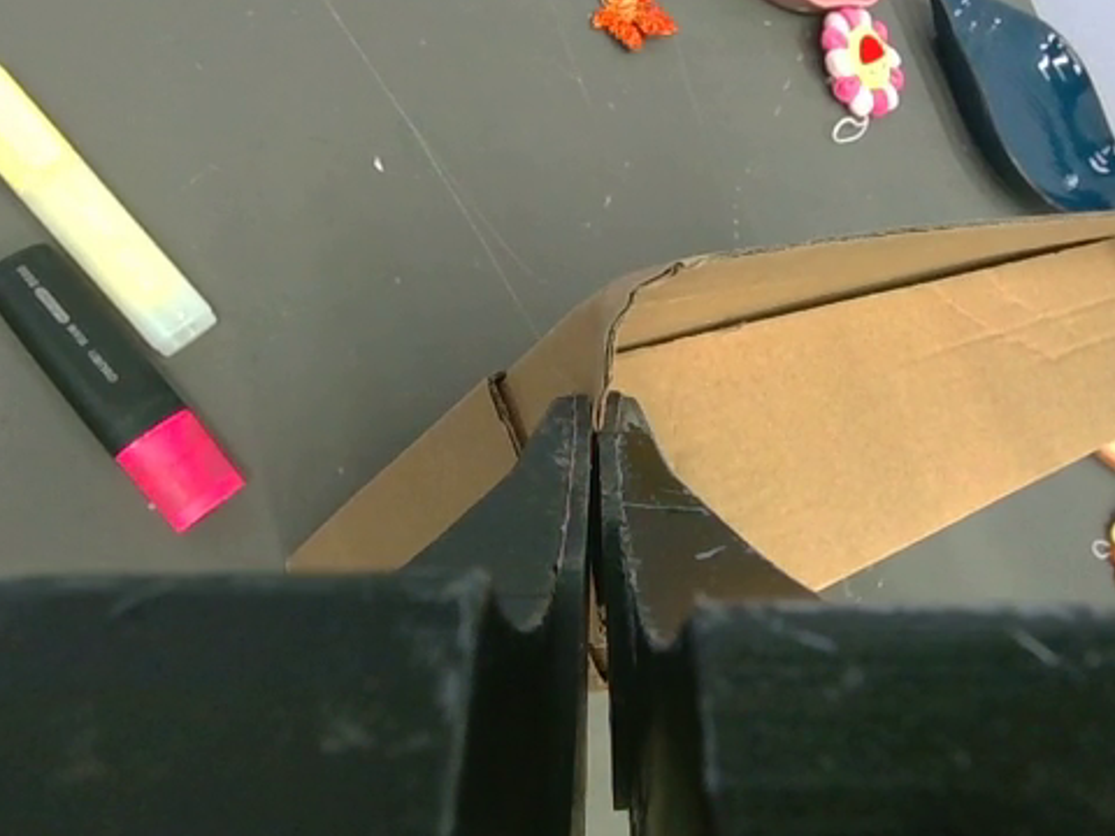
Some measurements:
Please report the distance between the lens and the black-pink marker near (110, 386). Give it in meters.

around 0.290 meters

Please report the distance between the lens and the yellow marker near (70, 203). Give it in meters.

around 0.303 meters

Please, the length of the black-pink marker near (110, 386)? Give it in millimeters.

around 105 millimeters

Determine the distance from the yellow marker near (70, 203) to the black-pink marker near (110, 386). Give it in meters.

around 0.065 meters

